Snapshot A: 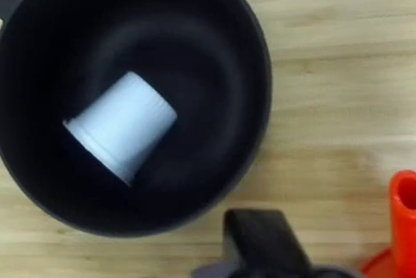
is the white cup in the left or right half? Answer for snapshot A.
left
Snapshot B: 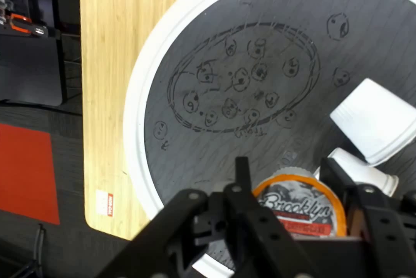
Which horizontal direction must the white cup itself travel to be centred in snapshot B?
left
